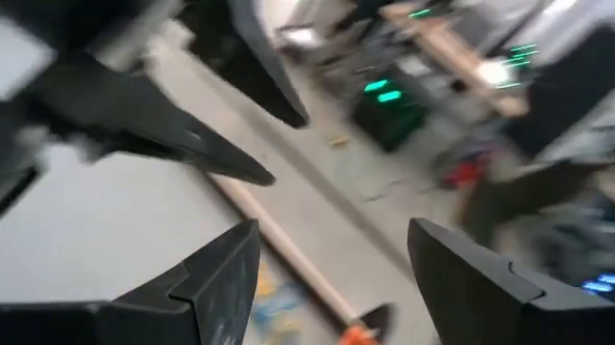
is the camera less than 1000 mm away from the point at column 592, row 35 No.
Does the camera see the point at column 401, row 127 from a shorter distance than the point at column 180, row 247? No.
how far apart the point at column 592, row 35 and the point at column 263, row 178 The distance is about 3771 mm.
